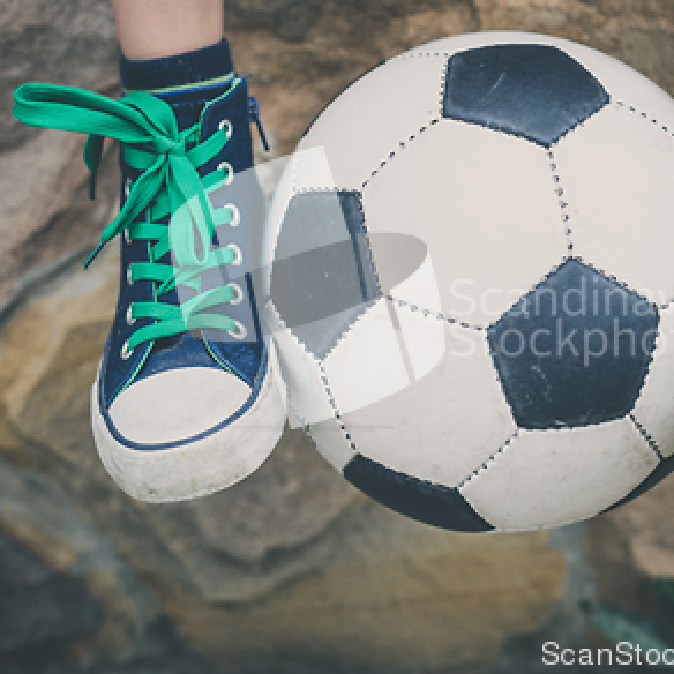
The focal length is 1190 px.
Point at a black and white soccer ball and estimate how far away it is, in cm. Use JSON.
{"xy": [499, 282], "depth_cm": 50.2}
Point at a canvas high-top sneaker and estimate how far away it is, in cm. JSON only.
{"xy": [176, 289], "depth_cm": 55.5}
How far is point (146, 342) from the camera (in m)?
0.546
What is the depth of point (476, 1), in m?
0.671
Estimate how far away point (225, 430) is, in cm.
50.4
